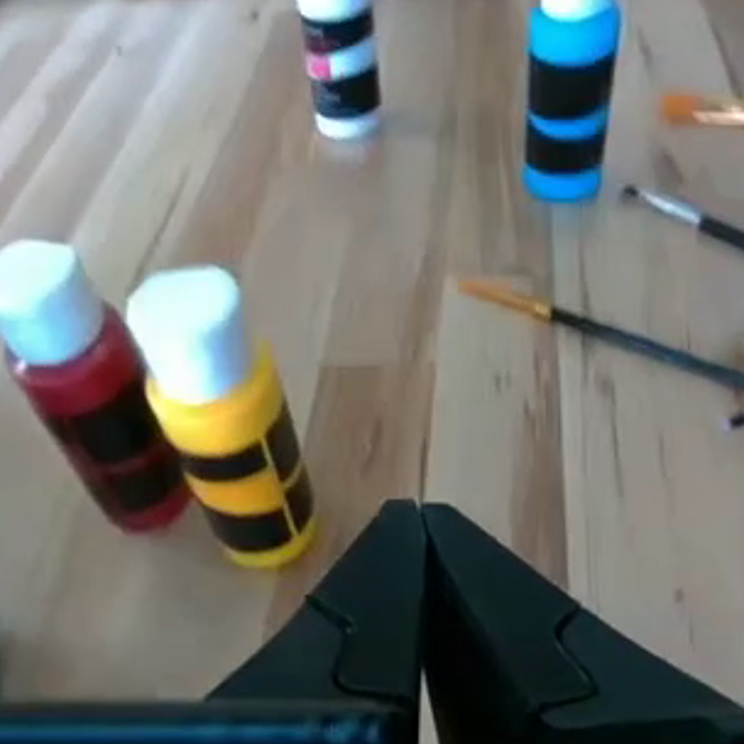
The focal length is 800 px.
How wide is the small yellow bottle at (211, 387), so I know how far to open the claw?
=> Something like 3.1 centimeters.
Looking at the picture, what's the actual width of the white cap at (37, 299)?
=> I'd estimate 2.5 centimeters.
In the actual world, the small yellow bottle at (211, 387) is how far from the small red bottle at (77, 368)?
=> Looks like 4.5 centimeters.
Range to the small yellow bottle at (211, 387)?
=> The small yellow bottle at (211, 387) sits about 19.0 centimeters away.
